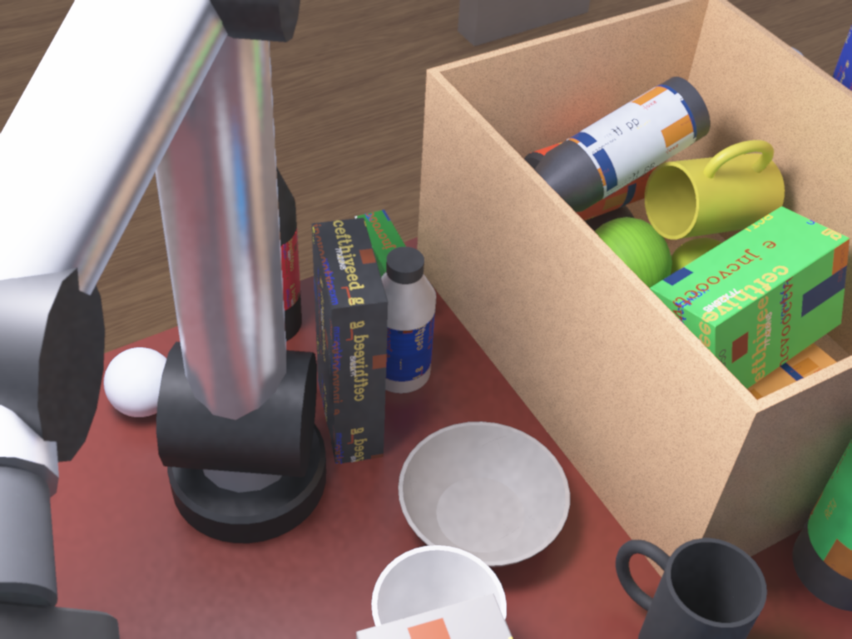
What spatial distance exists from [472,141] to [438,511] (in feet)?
0.956

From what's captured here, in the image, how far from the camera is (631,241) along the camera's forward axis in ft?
3.044

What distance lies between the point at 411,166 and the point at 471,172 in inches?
54.34

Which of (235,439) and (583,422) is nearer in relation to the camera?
(235,439)

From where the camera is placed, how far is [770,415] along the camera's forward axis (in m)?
0.657

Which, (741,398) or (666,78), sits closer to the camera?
(741,398)

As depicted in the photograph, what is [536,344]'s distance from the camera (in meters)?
0.866

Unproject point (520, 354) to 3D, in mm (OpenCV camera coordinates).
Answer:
(79, 30, 899)

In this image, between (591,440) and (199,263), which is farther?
(591,440)

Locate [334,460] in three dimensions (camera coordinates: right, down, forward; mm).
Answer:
(-74, 114, 869)

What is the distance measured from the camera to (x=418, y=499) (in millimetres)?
831

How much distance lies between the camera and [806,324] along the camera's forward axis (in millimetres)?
897

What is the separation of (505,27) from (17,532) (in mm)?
2287

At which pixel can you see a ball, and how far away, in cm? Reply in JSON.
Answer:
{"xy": [135, 381], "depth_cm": 85.4}

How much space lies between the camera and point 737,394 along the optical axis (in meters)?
0.652

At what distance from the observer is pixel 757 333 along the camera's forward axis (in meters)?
0.857

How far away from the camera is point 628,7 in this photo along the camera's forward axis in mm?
2710

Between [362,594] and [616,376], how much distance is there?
0.245 m
